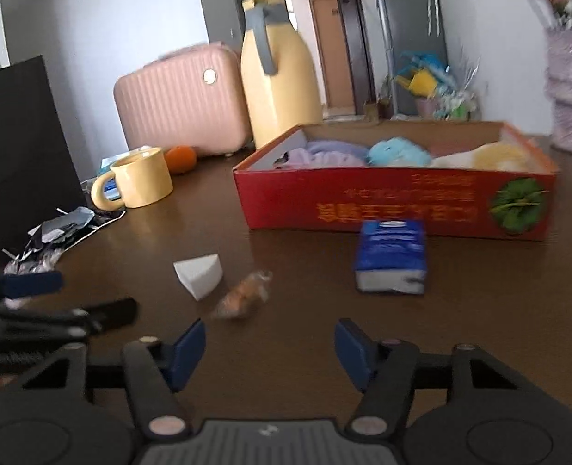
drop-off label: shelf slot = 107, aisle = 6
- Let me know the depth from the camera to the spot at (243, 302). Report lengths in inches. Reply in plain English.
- Roughly 10.4 inches from the viewpoint.
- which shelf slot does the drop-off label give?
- slot 107
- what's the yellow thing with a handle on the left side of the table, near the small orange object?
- a mug
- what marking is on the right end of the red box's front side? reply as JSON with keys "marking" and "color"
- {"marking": "round leafy patch", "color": "green"}
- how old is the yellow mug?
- Can't tell the mug's age from a photo.
